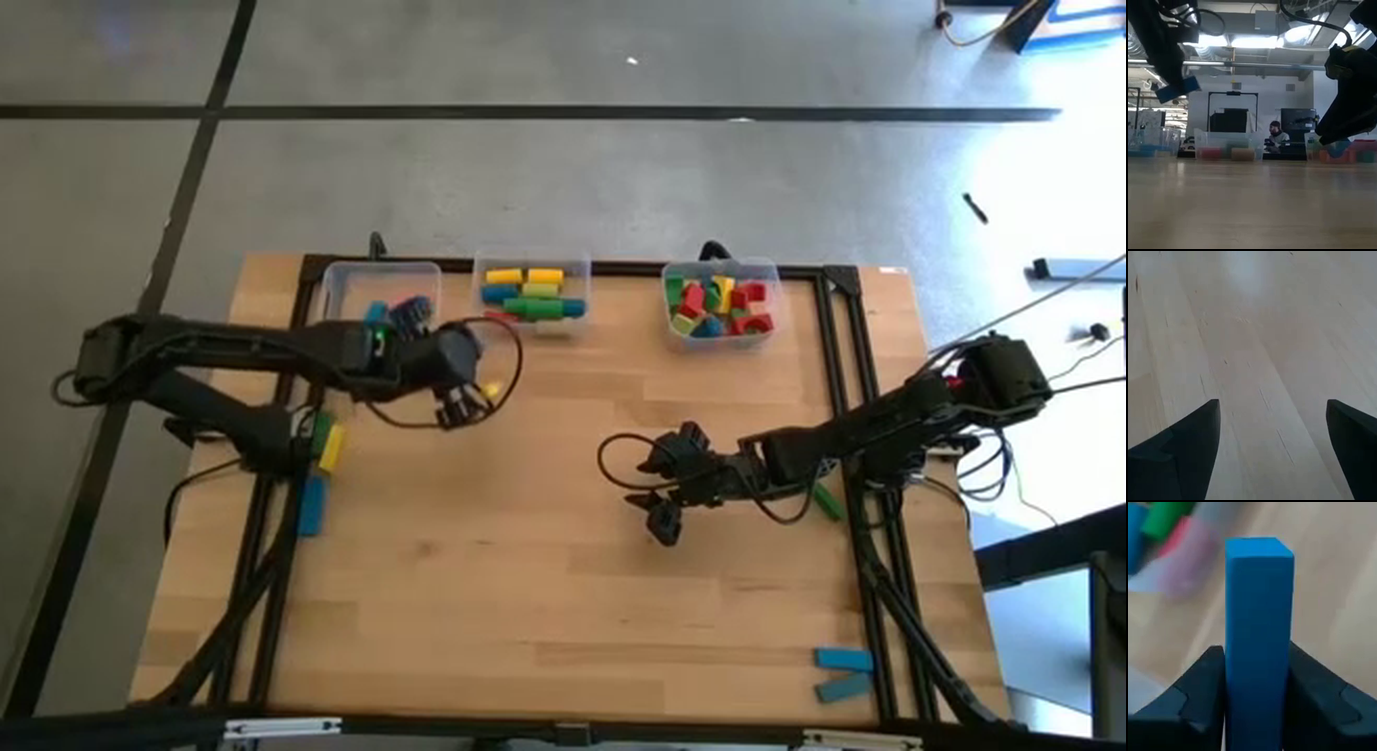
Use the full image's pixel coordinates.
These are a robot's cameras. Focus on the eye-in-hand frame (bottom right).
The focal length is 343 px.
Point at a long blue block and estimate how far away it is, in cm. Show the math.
Location: (1259, 628)
Edge pixels: (1225, 661), (1288, 661)
Apparent span = 1288 − 1225 = 63 px
True span ≈ 1.4 cm
Distance from the camera = focal length × true span / apparent span = 343 × 1.4 / 63 = 7.6 cm
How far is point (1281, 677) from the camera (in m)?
0.078
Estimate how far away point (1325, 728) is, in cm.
6.1
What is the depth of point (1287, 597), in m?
0.073
